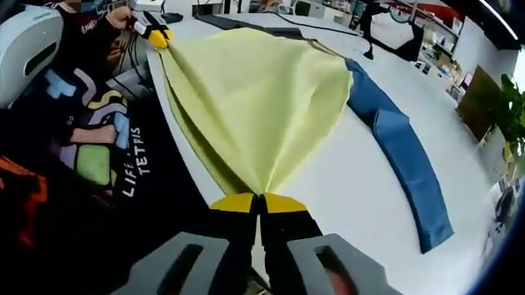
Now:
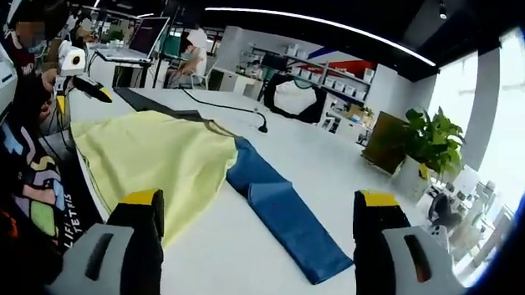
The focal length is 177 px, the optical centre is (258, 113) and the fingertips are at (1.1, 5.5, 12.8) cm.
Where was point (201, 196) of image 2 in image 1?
[322, 119]
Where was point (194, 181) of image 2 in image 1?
[311, 99]
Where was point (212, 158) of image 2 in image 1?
[326, 76]
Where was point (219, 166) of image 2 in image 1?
[339, 84]
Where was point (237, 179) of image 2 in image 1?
[358, 102]
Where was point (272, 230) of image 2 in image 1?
[397, 170]
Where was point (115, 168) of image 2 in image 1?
[207, 85]
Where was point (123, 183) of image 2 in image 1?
[218, 102]
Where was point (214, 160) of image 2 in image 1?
[329, 79]
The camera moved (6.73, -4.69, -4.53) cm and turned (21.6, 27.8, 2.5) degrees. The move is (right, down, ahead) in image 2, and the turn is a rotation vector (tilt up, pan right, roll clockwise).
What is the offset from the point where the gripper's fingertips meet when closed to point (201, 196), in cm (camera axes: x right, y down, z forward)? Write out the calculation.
Match in image 1: (322, 119)
Lens distortion: too large to triangulate
Estimated depth ≈ 24.0 cm
Right of the camera ≈ -8.7 cm
Down from the camera ≈ 12.9 cm
Offset = (right, down, depth) - fingertips = (-8.7, 12.9, 24.0) - (1.1, 5.5, 12.8) = (-9.8, 7.4, 11.2) cm
Would the fingertips close on that exact spot? no
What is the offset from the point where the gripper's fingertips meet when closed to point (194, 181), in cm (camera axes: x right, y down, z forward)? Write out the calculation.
Match in image 1: (311, 99)
Lens distortion: too large to triangulate
Estimated depth ≈ 26.4 cm
Right of the camera ≈ -10.7 cm
Down from the camera ≈ 11.4 cm
Offset = (right, down, depth) - fingertips = (-10.7, 11.4, 26.4) - (1.1, 5.5, 12.8) = (-11.8, 5.9, 13.6) cm
Would the fingertips close on that exact spot? no
